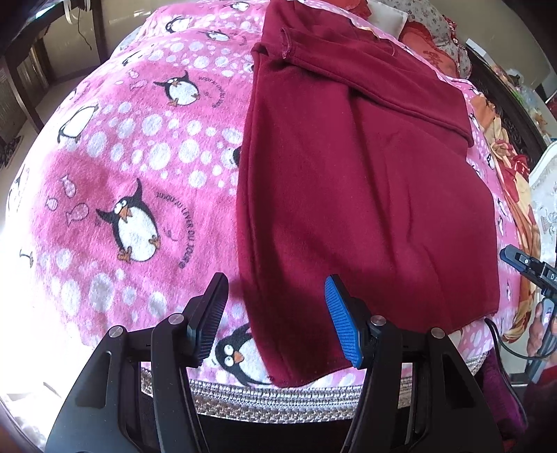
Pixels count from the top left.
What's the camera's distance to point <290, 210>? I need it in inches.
6.0
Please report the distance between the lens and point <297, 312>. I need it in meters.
0.128
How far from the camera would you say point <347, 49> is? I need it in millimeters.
221
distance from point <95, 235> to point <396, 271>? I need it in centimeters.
22.7
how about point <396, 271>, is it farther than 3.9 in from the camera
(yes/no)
Yes.
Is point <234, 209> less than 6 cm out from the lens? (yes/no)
No.
